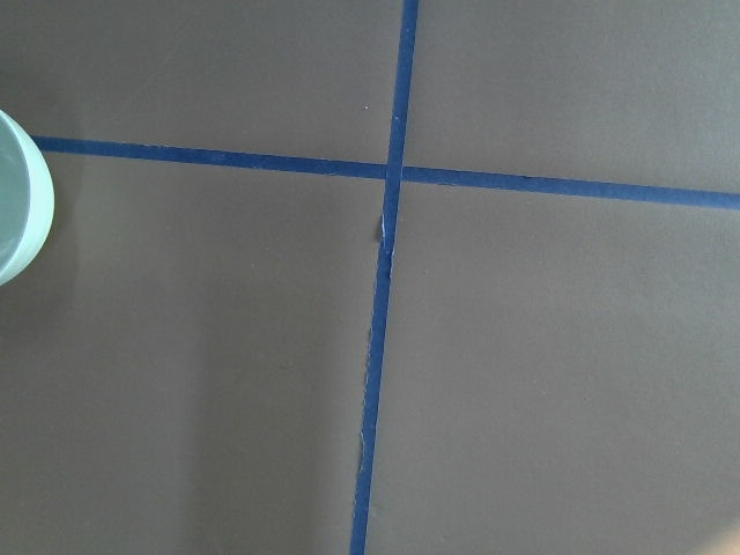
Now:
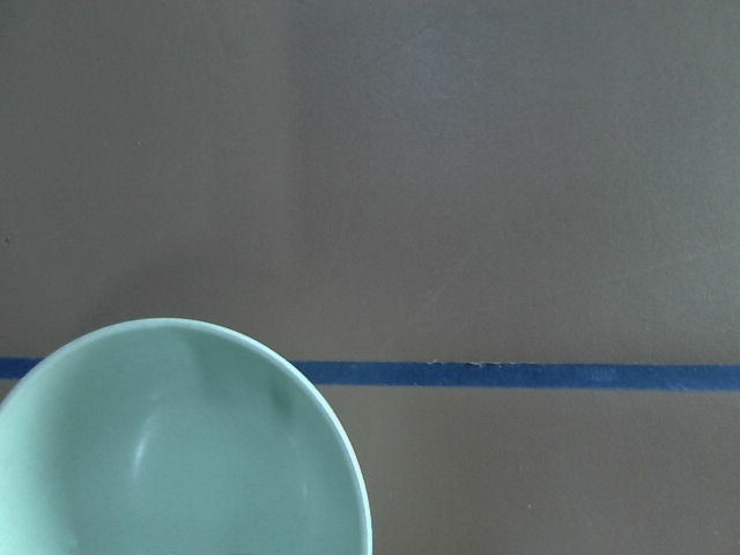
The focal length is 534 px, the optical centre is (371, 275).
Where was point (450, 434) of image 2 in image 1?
[128, 185]
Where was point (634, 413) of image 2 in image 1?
[231, 180]
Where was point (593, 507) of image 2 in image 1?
[203, 231]
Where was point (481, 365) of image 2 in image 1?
[149, 147]
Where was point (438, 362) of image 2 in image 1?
[125, 143]
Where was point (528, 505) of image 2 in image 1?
[168, 228]
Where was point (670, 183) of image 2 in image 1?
[267, 47]
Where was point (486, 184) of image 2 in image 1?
[163, 38]
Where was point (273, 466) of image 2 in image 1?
[22, 194]
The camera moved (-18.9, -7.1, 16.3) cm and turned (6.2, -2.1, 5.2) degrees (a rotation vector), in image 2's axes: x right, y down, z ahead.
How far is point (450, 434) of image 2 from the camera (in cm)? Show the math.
In image 1: (128, 185)
Lens distortion: small
Without the rotation = (128, 185) rotated by (-6.2, 2.1, -5.2) degrees = (149, 265)
Parallax in x = 149 - 450 = -301 px
Pixels from centre = 149 - 371 = -222 px
Depth = (focal length * move right - pixels from centre * move ahead) / parallax = (534 * (-18.9) - (-222) * 16.3) / (-301) = (-10092.6 - (-3618.6)) / (-301) = -6474 / (-301) = 21.5 cm
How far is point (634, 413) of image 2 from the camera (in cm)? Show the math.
In image 1: (231, 180)
Lens distortion: small
Without the rotation = (231, 180) rotated by (-6.2, 2.1, -5.2) degrees = (248, 251)
Parallax in x = 248 - 634 = -386 px
Pixels from centre = 248 - 371 = -123 px
Depth = (focal length * move right - pixels from centre * move ahead) / parallax = (534 * (-18.9) - (-123) * 16.3) / (-386) = (-10092.6 - (-2004.9)) / (-386) = -8087.7 / (-386) = 21.0 cm
